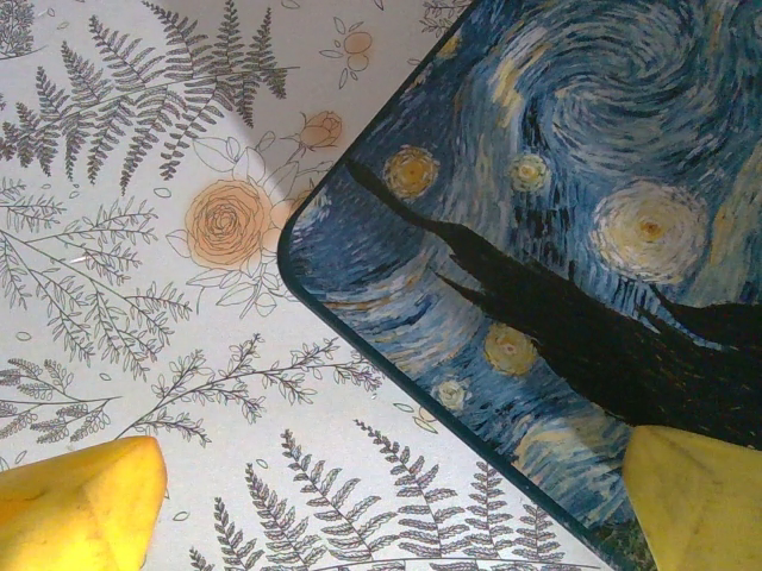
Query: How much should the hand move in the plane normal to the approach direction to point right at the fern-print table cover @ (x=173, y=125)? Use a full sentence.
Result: The in-plane displacement from the gripper axis to the fern-print table cover @ (x=173, y=125) amounts to 10 centimeters left and 5 centimeters up.
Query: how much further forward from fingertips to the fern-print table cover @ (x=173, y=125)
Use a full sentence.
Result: Counting only the direction the gripper points, the fern-print table cover @ (x=173, y=125) is ahead of the jaw tips by 16 centimeters.
